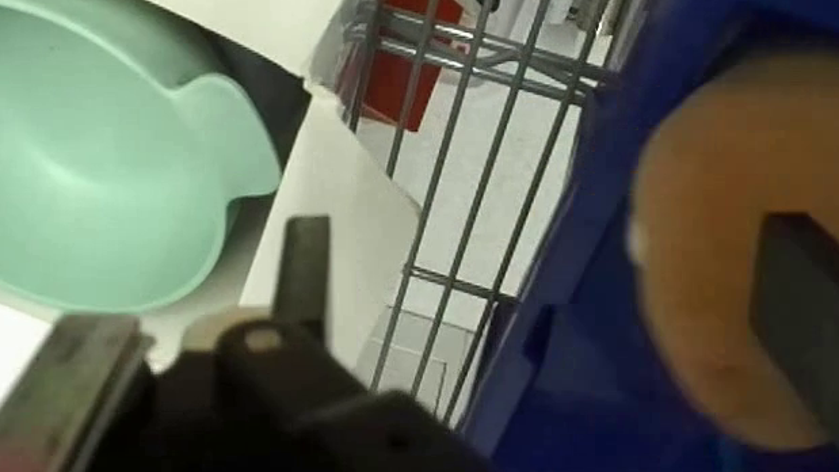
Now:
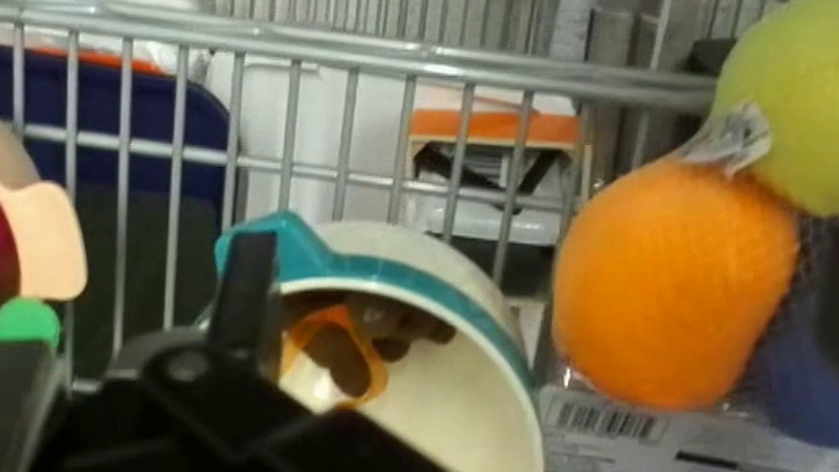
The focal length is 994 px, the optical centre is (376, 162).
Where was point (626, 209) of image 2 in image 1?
out of view
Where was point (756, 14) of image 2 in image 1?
out of view
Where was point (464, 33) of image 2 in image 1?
out of view
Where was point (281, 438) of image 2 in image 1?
on the gripper
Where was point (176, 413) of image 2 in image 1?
on the gripper
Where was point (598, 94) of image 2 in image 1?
out of view
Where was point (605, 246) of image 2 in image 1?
out of view
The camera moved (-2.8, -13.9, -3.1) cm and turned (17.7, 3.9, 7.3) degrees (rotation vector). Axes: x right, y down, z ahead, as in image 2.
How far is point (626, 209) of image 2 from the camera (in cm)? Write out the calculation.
In image 1: out of view, so can't triangulate
Depth ≈ 30.1 cm
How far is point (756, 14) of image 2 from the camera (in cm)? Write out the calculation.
In image 1: out of view, so can't triangulate
Depth ≈ 93.9 cm
